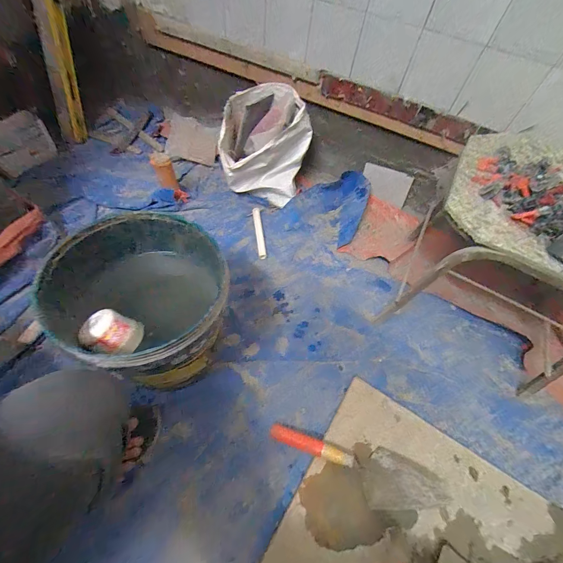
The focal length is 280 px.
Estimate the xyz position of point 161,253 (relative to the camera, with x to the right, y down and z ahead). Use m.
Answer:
(-0.276, -0.064, 0.648)

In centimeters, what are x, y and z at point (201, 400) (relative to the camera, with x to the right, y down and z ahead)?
(-19.2, 28.6, 67.9)

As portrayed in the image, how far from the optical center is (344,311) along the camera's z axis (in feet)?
2.75

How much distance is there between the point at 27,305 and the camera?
2.346ft

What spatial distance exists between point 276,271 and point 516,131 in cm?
72.5

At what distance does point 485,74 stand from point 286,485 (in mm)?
1044

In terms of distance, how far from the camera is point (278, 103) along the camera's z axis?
89.6 cm

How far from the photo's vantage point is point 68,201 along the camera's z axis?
2.849 feet

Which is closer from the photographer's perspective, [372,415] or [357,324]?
[372,415]

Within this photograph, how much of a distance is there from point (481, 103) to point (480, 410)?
2.557 feet

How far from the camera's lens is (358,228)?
40.21 inches

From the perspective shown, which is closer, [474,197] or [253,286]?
[474,197]

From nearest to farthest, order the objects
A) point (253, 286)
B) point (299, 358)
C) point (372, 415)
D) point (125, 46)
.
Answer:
1. point (372, 415)
2. point (299, 358)
3. point (253, 286)
4. point (125, 46)

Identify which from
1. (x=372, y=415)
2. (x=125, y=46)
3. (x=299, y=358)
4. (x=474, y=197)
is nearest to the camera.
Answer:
(x=474, y=197)

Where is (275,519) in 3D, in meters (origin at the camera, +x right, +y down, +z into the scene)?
(-0.012, 0.483, 0.574)

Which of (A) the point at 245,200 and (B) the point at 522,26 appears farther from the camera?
(A) the point at 245,200

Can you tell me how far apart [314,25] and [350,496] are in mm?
1139

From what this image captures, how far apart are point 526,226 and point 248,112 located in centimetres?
80.1

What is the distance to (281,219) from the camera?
3.216 ft

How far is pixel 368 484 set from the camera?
1.882 feet

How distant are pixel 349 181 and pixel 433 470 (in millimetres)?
903

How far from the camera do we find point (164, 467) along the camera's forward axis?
593mm

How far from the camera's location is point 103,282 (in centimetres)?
69.4
